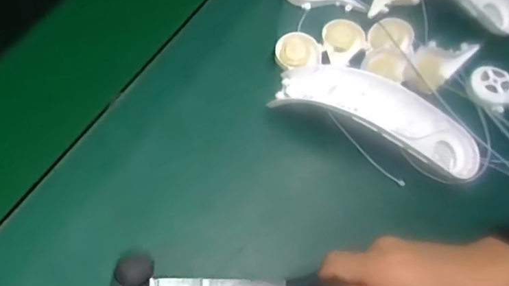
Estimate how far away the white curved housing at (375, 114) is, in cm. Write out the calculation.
Opposite edges: (281, 75), (481, 159)
Real size ~ 20.2 cm
Size in the image = sqrt((481 - 281)**2 + (159 - 75)**2) = 217 px
Focal length ~ 450 px
Depth = focal length * real size / size in the image = 450 * 20.2 / 217 = 41.9 cm
